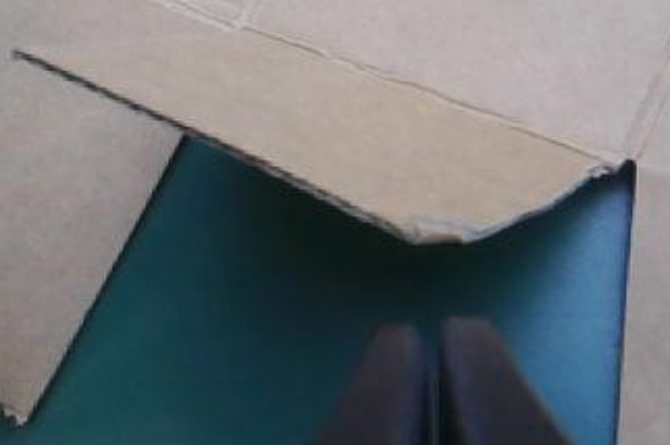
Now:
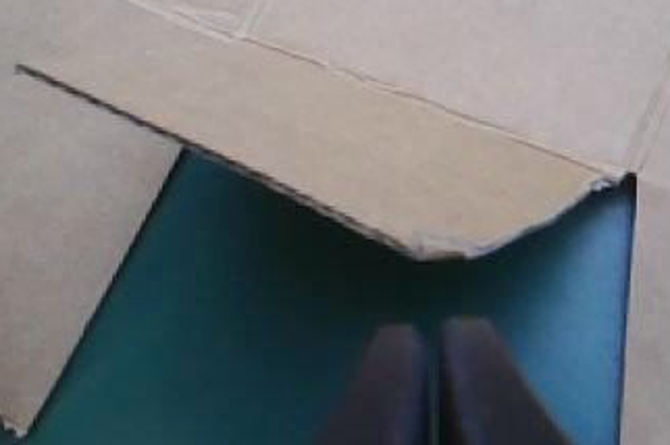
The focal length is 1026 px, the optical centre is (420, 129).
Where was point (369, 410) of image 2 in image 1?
on the gripper
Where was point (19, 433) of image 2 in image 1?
[20, 420]
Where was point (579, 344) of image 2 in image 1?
[578, 330]
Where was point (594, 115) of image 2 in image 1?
[593, 103]
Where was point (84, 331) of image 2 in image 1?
[84, 318]
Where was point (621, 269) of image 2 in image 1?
[619, 256]
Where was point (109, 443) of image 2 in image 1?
[109, 430]
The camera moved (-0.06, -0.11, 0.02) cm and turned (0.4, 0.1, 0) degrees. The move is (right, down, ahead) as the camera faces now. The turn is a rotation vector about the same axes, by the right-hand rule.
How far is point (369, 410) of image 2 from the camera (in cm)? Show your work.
In image 1: it moves with the camera, so can't triangulate
Depth by eye ~ 9.4 cm
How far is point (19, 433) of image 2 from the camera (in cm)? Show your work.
In image 1: (20, 420)
Lens distortion: small
Corrected for the turn = (20, 420) rotated by (-0.4, -0.1, 0) degrees = (17, 428)
Parallax in y = 428 - 433 = -5 px, too small to triangulate
Depth by eye ~ 22.3 cm
